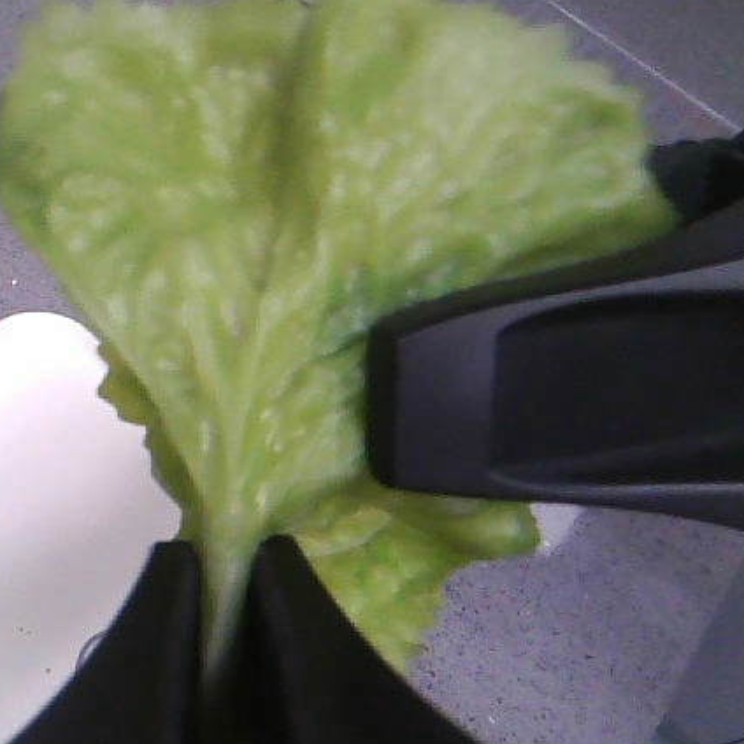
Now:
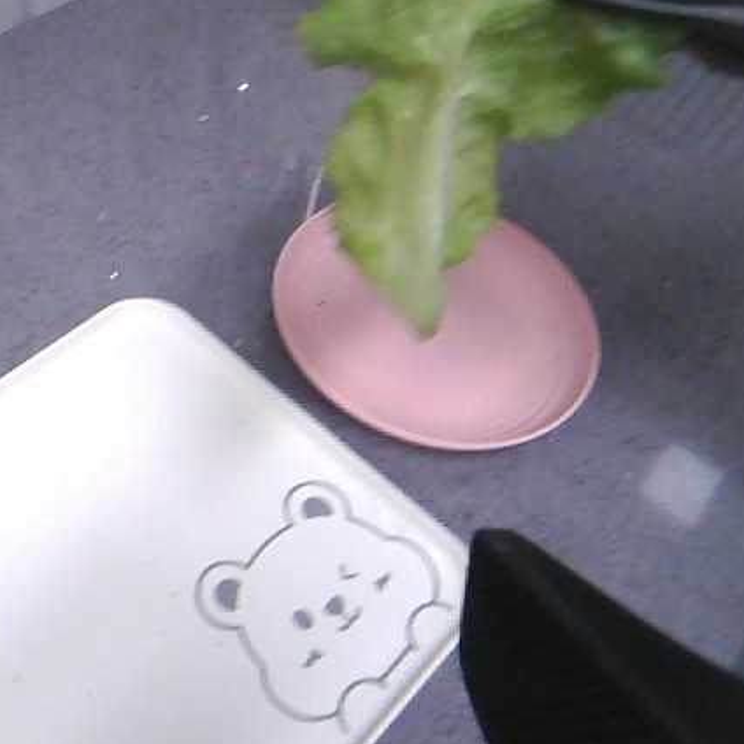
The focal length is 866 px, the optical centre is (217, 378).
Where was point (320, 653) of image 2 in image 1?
hidden
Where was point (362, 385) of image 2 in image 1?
hidden
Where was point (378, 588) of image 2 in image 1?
hidden
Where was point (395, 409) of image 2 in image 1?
hidden
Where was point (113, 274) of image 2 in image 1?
[12, 281]
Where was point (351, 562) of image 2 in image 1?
hidden
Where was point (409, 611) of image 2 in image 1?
hidden
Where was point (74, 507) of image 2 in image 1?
out of view
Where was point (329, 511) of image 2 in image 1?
hidden
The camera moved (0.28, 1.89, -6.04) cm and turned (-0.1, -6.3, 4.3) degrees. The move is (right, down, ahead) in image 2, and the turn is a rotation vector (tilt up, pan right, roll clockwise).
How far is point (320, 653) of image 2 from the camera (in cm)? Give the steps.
In image 1: hidden, so can't triangulate
Estimated depth ≈ 42.7 cm
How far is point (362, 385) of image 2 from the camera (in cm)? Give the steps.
In image 1: hidden, so can't triangulate
Estimated depth ≈ 51.4 cm
